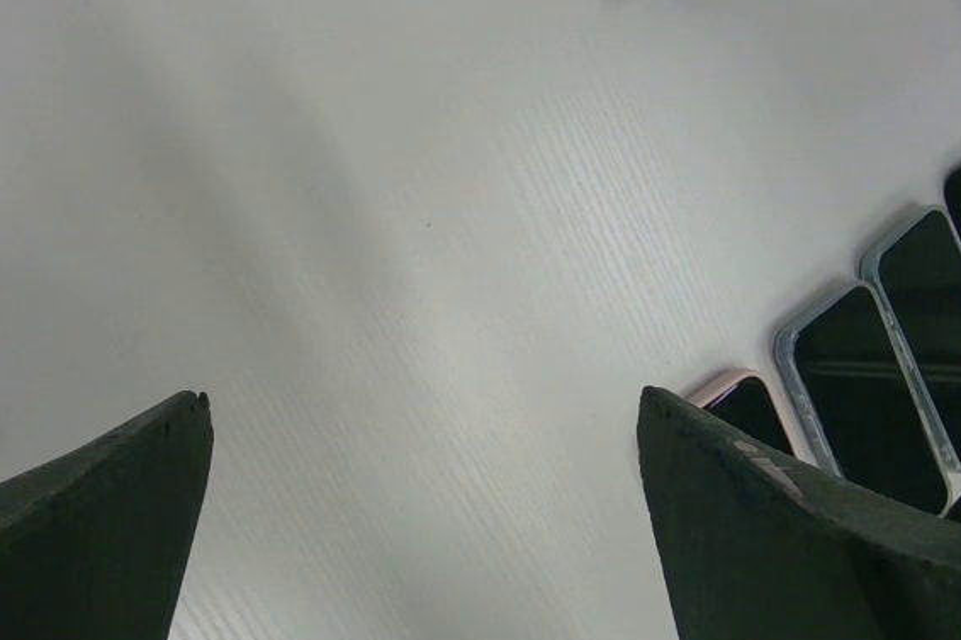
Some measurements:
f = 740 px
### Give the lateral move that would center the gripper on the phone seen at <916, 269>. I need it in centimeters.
27.6 right

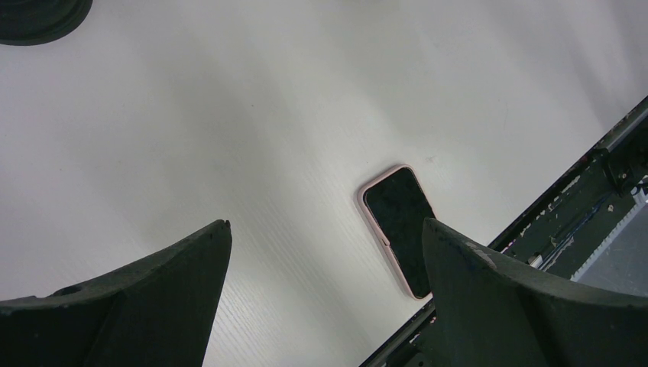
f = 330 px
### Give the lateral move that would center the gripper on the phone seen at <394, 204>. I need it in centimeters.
7.6 right

